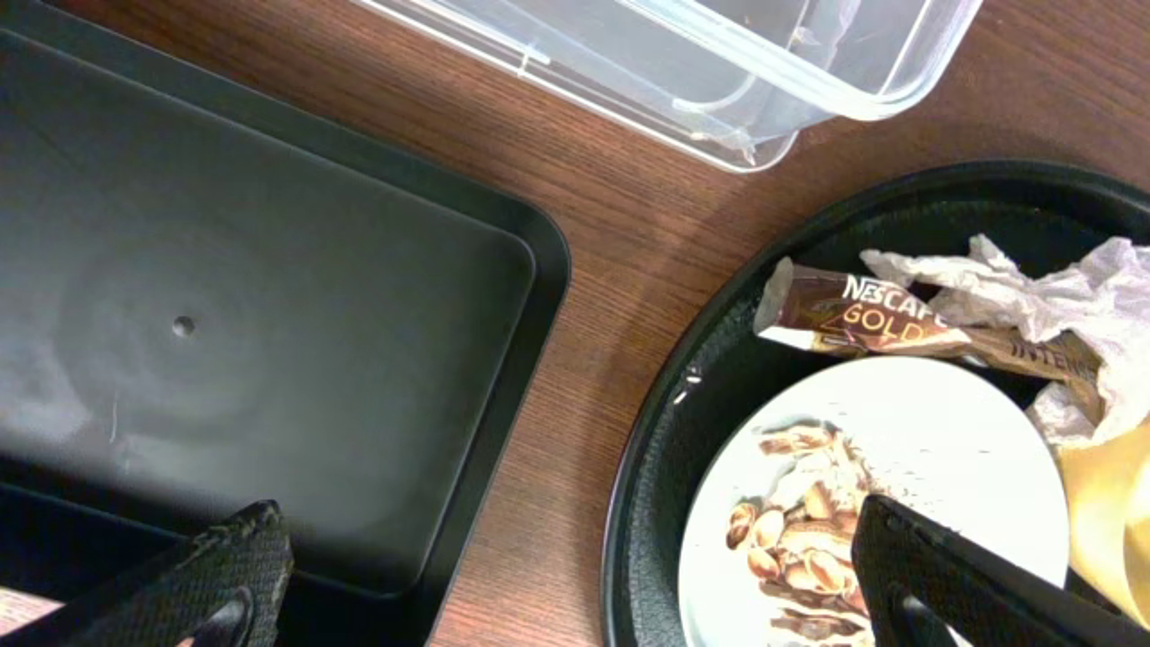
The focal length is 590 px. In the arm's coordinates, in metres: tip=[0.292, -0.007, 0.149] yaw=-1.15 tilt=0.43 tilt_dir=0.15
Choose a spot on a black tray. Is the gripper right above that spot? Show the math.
Black tray: pixel (281, 295)
Where the gripper would land: (529, 389)
Error right in the picture ≈ -0.101 m
Error up in the picture ≈ 0.038 m
Picture right, in the arm's axes = (cos(yaw), sin(yaw)) = (cos(-1.15), sin(-1.15)) = (0.408, -0.913)
Picture up, in the arm's axes = (-sin(yaw), cos(yaw)) = (0.913, 0.408)
Move = error right * picture right + error up * picture up = -0.101 * (0.408, -0.913) + 0.038 * (0.913, 0.408) = (-0.007, 0.108) m
Target = tip + move = (0.292, -0.007) + (-0.007, 0.108) = (0.285, 0.101) m
Length of the move = sqrt((-0.007)^2 + 0.108^2) = 0.108 m
Lined up (within 0.02 m)? 0.108 >= 0.02, so no
